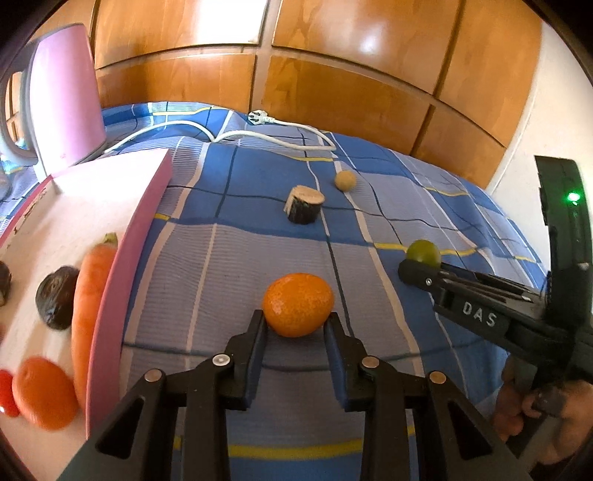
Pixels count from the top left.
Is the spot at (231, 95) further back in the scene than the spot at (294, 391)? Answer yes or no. Yes.
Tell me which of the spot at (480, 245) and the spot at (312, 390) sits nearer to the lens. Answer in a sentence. Of the spot at (480, 245) and the spot at (312, 390), nearest the camera position is the spot at (312, 390).
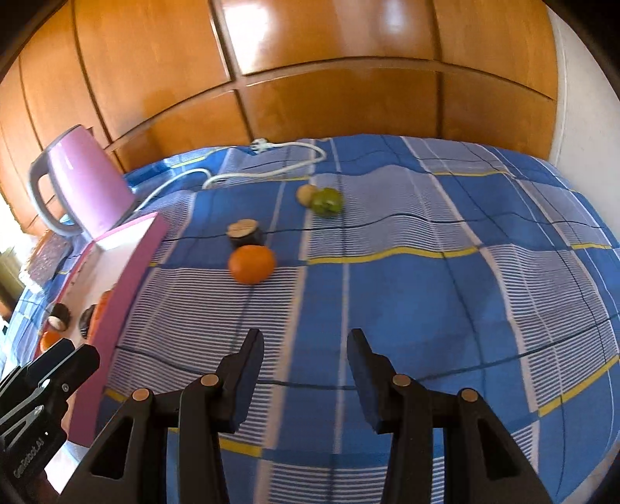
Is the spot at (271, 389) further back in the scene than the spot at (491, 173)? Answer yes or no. No.
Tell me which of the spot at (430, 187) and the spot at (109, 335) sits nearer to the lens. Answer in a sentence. Of the spot at (430, 187) and the spot at (109, 335), nearest the camera position is the spot at (109, 335).
